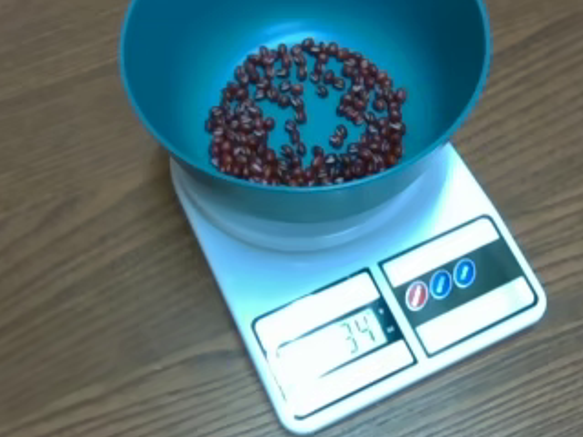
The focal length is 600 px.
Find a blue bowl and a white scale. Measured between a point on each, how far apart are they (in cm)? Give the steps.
Blue bowl: pixel (397, 8), depth ≈ 31.8 cm
White scale: pixel (370, 297), depth ≈ 30.5 cm
Gap in the image plane ≈ 15.6 cm
Depth gap = 31.8 - 30.5 = 1.3 cm
Total distance = √(gap in the image plane² + depth gap²) = √(15.6² + 1.3²) = 15.7 cm
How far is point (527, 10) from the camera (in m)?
0.405
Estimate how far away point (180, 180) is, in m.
0.324
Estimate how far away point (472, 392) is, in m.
0.306
